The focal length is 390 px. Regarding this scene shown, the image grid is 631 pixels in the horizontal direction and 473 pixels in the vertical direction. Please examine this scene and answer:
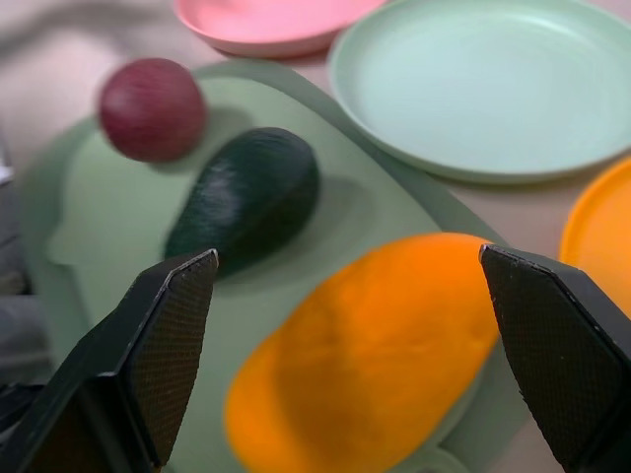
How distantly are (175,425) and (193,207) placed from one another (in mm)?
117

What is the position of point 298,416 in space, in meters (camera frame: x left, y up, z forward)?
(0.004, -0.054, 0.114)

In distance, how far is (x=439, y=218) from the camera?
7.81 inches

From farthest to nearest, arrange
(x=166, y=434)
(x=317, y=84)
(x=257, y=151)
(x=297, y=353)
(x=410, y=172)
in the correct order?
(x=317, y=84) > (x=410, y=172) > (x=257, y=151) > (x=297, y=353) > (x=166, y=434)

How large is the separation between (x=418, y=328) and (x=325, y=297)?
0.032 m

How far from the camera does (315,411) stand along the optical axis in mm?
113

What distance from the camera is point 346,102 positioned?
0.795 feet

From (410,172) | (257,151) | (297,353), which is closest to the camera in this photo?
(297,353)

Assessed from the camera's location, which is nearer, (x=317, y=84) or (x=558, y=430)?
(x=558, y=430)

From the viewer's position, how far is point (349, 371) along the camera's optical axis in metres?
0.114

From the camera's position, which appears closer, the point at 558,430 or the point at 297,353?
the point at 558,430

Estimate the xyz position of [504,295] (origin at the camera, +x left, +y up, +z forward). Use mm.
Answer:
(-44, -14, 89)

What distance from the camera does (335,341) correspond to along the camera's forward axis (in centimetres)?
11.9

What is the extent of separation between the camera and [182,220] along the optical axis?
0.177 metres

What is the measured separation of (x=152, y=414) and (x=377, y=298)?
0.076 m

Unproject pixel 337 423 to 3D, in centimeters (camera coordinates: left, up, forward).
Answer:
(-0.8, -5.5, 11.2)

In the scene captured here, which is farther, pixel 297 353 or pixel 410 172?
pixel 410 172

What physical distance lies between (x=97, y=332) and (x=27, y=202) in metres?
0.236

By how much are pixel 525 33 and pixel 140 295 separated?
0.311 metres

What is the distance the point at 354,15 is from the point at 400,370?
28.7 centimetres

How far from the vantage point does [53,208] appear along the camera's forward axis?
0.237m

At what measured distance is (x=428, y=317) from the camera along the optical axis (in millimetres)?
116

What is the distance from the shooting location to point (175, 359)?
71 mm
